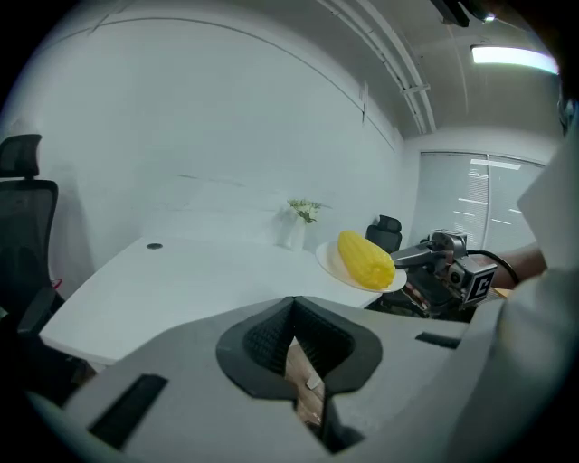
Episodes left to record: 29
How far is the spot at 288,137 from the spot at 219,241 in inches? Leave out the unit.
29.8

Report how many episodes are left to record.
29 episodes

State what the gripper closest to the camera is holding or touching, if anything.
A hand is visible in the opening of the near gripper, but it isn't clear that the gripper is holding anything.

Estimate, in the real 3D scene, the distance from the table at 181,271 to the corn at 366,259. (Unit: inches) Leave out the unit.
19.2

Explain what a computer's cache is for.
A cache keeps frequently used data close at hand so the computer can get to it faster.

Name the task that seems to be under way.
Handling a yellow object and a plate

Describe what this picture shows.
A wide-angle view of a white-walled room shows a white table with a vase of flowers, a bumpy yellow object by a white plate, another gripper device on the right, and black office chairs.

